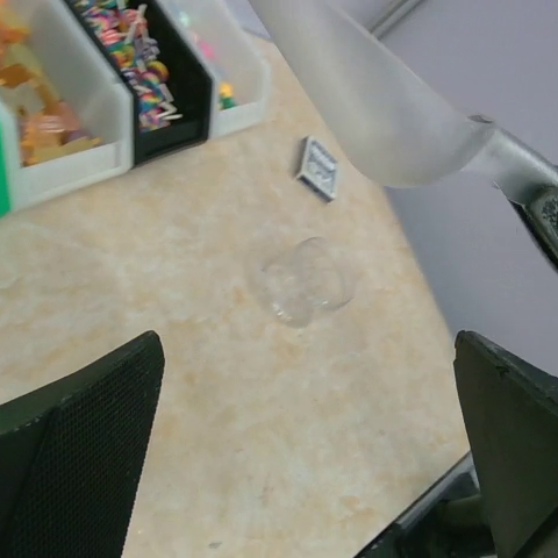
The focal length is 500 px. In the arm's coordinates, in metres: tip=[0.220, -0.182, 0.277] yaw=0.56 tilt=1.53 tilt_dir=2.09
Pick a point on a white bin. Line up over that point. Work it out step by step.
White bin: pixel (86, 84)
Where the gripper would land: (13, 503)
Gap right in the picture ≈ -0.067 m (as if seen from straight overhead; perspective puts the point's pixel right of the landing spot)
Gap up in the picture ≈ 0.309 m
Picture right, in the arm's axes = (cos(yaw), sin(yaw)) = (cos(0.56), sin(0.56)) = (0.847, 0.531)
Picture up, in the arm's axes = (-sin(yaw), cos(yaw)) = (-0.531, 0.847)
Move = gap right × picture right + gap up × picture up = -0.067 × (0.847, 0.531) + 0.309 × (-0.531, 0.847) = (-0.221, 0.226) m
Goal = tip + move = (0.220, -0.182) + (-0.221, 0.226) = (-0.001, 0.044) m
Length of the move = √((-0.221)² + 0.226²) = 0.316 m
Lined up to begin with (within 0.02 m)? 0.316 ≥ 0.02, so no
